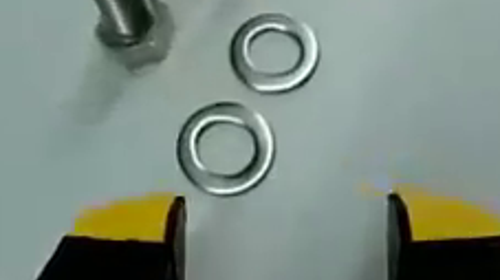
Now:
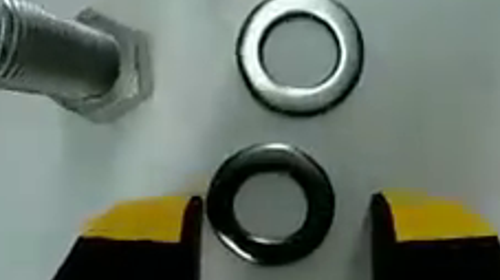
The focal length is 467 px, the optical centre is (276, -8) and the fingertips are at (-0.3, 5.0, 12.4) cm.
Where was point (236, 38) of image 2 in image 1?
[234, 33]
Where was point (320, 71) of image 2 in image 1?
[286, 67]
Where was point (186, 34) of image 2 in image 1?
[199, 26]
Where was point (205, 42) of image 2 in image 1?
[211, 34]
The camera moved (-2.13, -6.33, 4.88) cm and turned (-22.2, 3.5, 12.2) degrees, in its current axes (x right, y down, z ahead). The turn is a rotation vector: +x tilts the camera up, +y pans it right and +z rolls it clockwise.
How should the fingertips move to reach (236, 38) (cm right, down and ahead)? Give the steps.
Match in image 1: (234, 33)
Lens distortion: small
Corrected for the turn = (234, 33) rotated by (22.2, -3.5, -12.2) degrees = (193, -140)
Disparity in y = -140 - 38 = -178 px
Pixels from centre = -140 - (-8) = -132 px
Depth = (focal length × move down - pixels from centre × move ahead) / disparity = (467 × (-6.33) - (-132) × 4.88) / (-178) = (-2956.11 - (-644.16)) / (-178) = -2311.95 / (-178) = 13.0 cm
Right of the camera = (x - centre x) × depth / focal length = (236 - 276) × 13.0 / 467 = -1.1 cm
Down from the camera = (y - centre y) × depth / focal length = (38 - (-8)) × 13.0 / 467 = 1.3 cm
From the fingertips = (right, down, depth) - fingertips = (-1.1, 1.3, 13.0) - (-0.3, 5.0, 12.4) = (-0.8, -3.7, 0.6) cm
Between the fingers? no
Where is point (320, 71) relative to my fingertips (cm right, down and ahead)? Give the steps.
Match in image 1: (286, 67)
Lens distortion: small
Corrected for the turn = (286, 67) rotated by (22.2, -3.5, -12.2) degrees = (253, -116)
Disparity in y = -116 - 71 = -187 px
Pixels from centre = -116 - (-8) = -108 px
Depth = (focal length × move down - pixels from centre × move ahead) / disparity = (467 × (-6.33) - (-108) × 4.88) / (-187) = (-2956.11 - (-527.04)) / (-187) = -2429.07 / (-187) = 13.0 cm
Right of the camera = (x - centre x) × depth / focal length = (320 - 276) × 13.0 / 467 = 1.2 cm
Down from the camera = (y - centre y) × depth / focal length = (71 - (-8)) × 13.0 / 467 = 2.2 cm
From the fingertips = (right, down, depth) - fingertips = (1.2, 2.2, 13.0) - (-0.3, 5.0, 12.4) = (1.5, -2.8, 0.6) cm
Between the fingers? no
